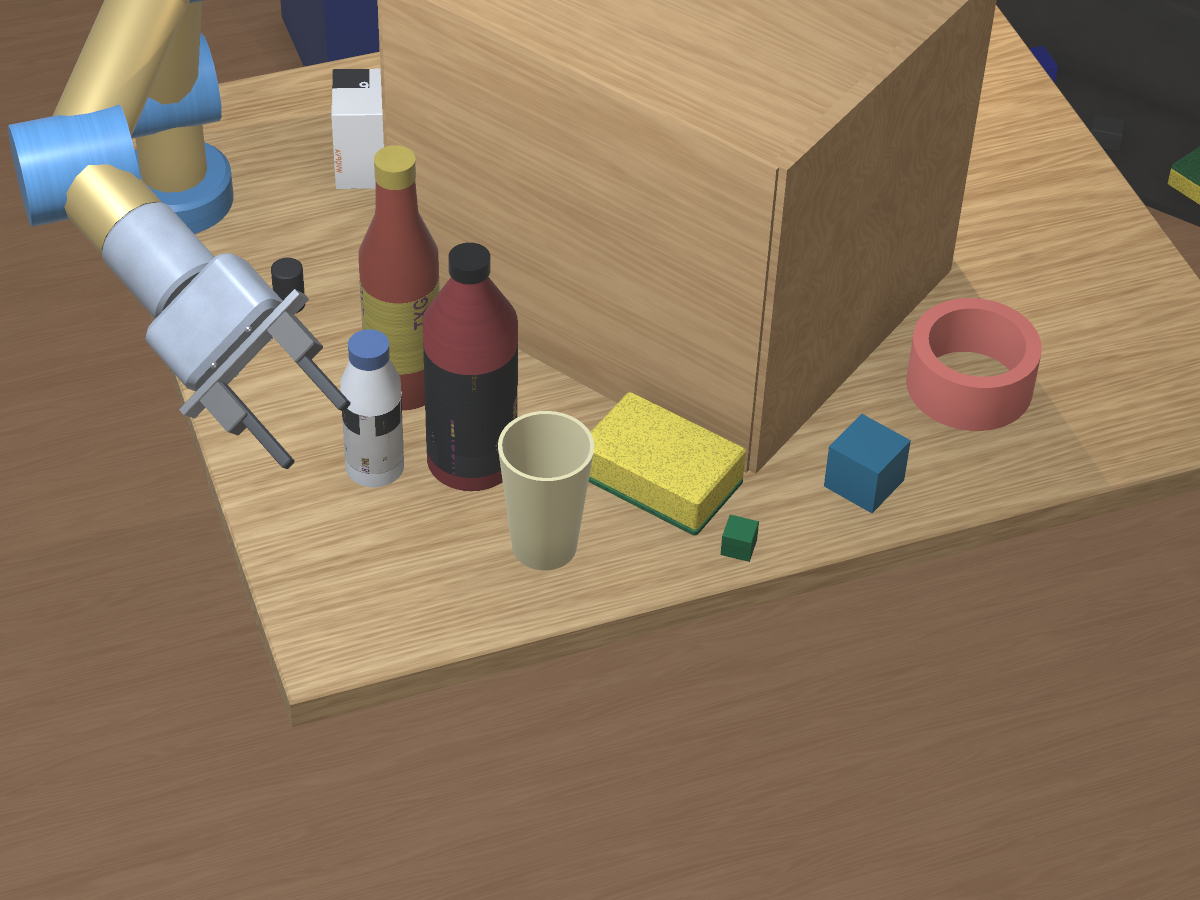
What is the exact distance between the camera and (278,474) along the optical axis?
200.0 centimetres

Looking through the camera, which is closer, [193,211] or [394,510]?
[394,510]

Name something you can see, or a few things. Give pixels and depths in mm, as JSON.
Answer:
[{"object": "cup", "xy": [545, 485], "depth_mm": 1859}, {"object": "bottle", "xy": [469, 372], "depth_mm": 1900}]

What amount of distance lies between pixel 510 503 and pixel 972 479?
37.0cm

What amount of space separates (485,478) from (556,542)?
0.328 feet

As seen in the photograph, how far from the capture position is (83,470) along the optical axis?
3.12 metres

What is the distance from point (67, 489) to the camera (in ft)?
10.18

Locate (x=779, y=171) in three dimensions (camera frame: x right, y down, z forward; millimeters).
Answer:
(123, -190, 1796)

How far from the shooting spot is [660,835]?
278.7 centimetres

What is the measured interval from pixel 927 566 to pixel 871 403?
3.331 feet

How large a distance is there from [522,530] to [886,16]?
458 mm

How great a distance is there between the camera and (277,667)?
187.5 centimetres

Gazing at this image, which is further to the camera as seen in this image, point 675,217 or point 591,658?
point 591,658

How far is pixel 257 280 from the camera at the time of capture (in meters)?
1.77

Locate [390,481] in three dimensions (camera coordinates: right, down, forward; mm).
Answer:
(-159, 24, 1995)

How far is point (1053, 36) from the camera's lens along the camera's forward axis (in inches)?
143.96

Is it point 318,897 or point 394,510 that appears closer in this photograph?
point 394,510

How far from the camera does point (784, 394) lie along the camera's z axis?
6.514 ft
